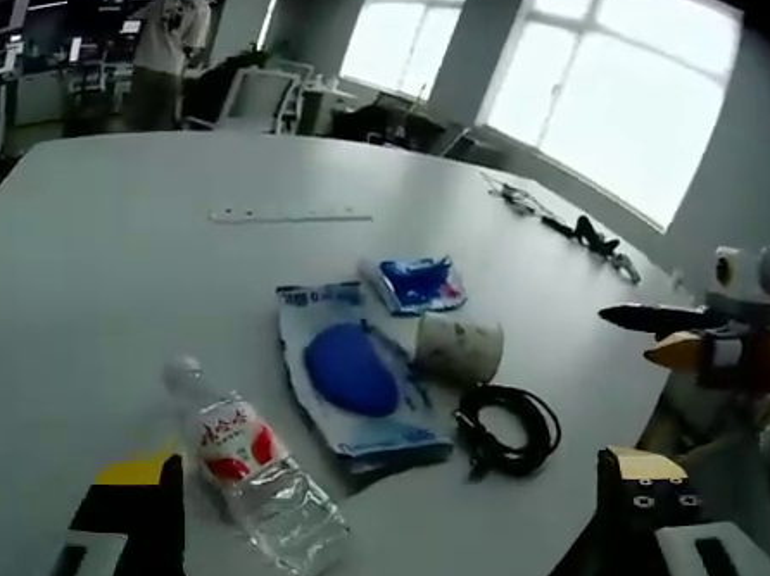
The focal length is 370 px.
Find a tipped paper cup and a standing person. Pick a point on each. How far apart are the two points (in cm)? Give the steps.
Tipped paper cup: at (463, 345), depth ≈ 34.3 cm
Standing person: at (164, 40), depth ≈ 164.6 cm
Offset in the image plane ≈ 235.0 cm
Depth offset = 164.6 - 34.3 = 130.3 cm
Total distance = √(offset in the image plane² + depth offset²) = √(235.0² + 130.3²) = 268.7 cm
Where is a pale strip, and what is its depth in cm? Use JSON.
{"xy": [290, 216], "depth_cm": 57.3}
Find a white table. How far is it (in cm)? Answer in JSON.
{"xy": [100, 311], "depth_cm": 28.9}
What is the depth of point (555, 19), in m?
1.93
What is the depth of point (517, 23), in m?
2.13
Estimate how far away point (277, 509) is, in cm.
17.5
